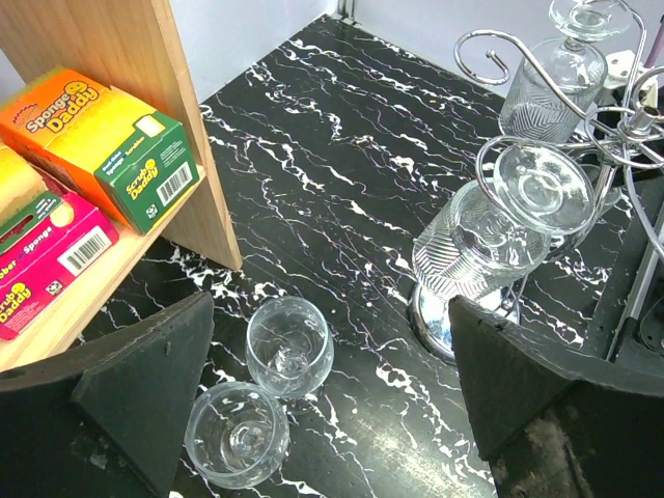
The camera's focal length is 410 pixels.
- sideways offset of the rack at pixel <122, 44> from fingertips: Left by 14.7 cm.
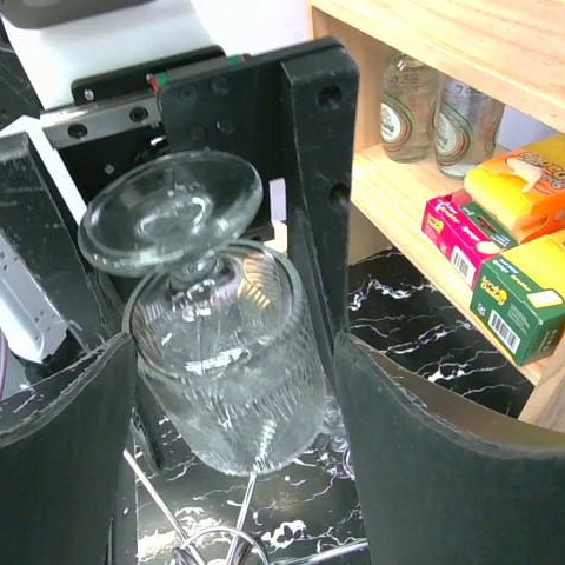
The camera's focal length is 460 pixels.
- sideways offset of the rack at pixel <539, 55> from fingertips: Right by 17.3 cm.
